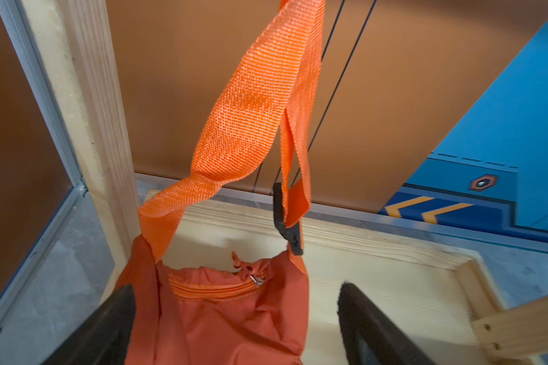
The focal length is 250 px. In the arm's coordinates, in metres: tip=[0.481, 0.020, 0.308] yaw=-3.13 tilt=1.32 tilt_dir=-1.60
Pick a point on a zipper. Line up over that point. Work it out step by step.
Zipper: at (192, 291)
Where the gripper would land: below the image
Offset right in the image ≈ -0.019 m
Offset up in the image ≈ 0.082 m
Image right, in the arm's axes = (cos(yaw), sin(yaw)) = (cos(-3.13), sin(-3.13)) = (-1.000, -0.012)
Image up, in the arm's axes = (-sin(yaw), cos(yaw)) = (0.012, -1.000)
Move = offset right · image right + offset up · image up = -0.019 · (-1.000, -0.012) + 0.082 · (0.012, -1.000) = (0.020, -0.082) m
Goal = tip + move = (0.481, 0.020) + (0.020, -0.082) = (0.501, -0.062) m
Length of the move = √(0.020² + (-0.082)²) = 0.084 m
Lined up to begin with (within 0.02 m)? 0.084 ≥ 0.02, so no
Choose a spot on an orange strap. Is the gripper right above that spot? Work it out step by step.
Orange strap: at (267, 96)
Where the gripper would land: below the image
Offset right in the image ≈ 0.006 m
Offset up in the image ≈ 0.063 m
Image right, in the arm's axes = (cos(yaw), sin(yaw)) = (cos(-3.13), sin(-3.13)) = (-1.000, -0.012)
Image up, in the arm's axes = (-sin(yaw), cos(yaw)) = (0.012, -1.000)
Move = offset right · image right + offset up · image up = 0.006 · (-1.000, -0.012) + 0.063 · (0.012, -1.000) = (-0.005, -0.063) m
Goal = tip + move = (0.481, 0.020) + (-0.005, -0.063) = (0.476, -0.043) m
Length of the move = √((-0.005)² + (-0.063)²) = 0.063 m
Lined up (within 0.02 m)? 0.063 ≥ 0.02, so no
